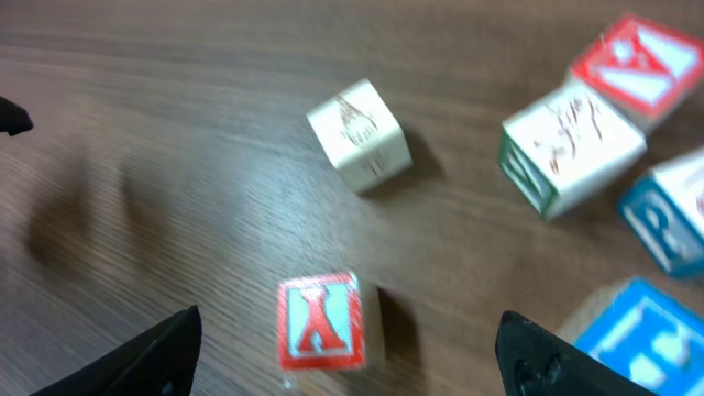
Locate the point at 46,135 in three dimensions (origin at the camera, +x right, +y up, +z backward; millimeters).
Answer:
(-220, 45, -257)

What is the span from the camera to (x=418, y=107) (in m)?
0.171

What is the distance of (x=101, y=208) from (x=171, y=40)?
0.415 feet

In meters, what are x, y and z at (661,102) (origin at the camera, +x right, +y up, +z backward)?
(0.098, 0.030, -0.110)

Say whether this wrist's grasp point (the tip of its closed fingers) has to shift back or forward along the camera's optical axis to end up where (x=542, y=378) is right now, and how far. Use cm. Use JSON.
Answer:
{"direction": "back", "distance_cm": 2.2}

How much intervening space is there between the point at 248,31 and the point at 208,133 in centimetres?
7.5

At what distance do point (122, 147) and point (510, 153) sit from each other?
227mm

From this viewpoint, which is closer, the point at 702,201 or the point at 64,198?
the point at 702,201

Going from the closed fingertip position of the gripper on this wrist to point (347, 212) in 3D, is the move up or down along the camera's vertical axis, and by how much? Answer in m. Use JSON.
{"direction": "up", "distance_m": 0.028}

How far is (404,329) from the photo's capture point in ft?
0.455

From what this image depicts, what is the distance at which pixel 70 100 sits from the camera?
263 mm

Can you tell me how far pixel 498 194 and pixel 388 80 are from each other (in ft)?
0.261

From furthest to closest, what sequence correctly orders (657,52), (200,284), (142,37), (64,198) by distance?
(142,37), (64,198), (200,284), (657,52)

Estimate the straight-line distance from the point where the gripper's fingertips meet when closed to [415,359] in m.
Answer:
0.053

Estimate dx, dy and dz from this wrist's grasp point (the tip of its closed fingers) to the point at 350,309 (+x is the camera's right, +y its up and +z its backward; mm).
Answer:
(1, -2, -22)

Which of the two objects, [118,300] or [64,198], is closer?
[118,300]

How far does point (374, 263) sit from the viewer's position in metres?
0.151

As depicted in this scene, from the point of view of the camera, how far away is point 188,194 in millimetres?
196

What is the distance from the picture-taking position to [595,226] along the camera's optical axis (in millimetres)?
131

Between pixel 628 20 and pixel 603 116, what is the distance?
0.127ft

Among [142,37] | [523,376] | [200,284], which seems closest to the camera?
[523,376]

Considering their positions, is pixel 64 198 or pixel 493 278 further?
pixel 64 198

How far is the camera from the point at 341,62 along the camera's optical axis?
7.69 inches

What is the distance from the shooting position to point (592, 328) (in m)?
0.097

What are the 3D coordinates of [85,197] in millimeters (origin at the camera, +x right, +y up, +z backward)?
(-165, 0, -221)

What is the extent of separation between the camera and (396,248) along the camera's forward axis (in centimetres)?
15.1

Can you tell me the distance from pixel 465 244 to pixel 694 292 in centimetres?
7.2
